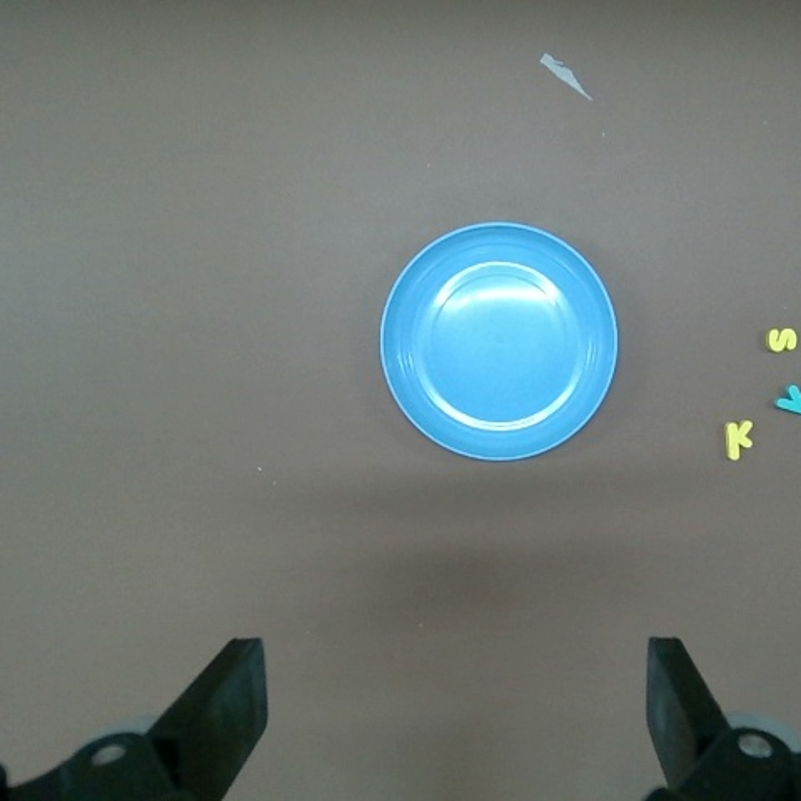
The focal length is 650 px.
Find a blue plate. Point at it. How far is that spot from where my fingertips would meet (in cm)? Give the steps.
Where the fingertips would meet: pixel (458, 652), depth ~ 16.4 cm
Blue plate: pixel (499, 321), depth ~ 55.5 cm
Forward = object depth - fingertip depth = 55.5 - 16.4 = 39.1 cm
Right of the fingertips ~ 1.1 cm
Down from the fingertips ~ -13.6 cm
Straight-line distance = sqrt(forward**2 + right**2 + down**2) = sqrt(39.1**2 + 1.1**2 + (-13.6)**2) = 41.4 cm
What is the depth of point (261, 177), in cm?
54.8
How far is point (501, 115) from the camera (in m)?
0.544
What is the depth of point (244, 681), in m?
0.138
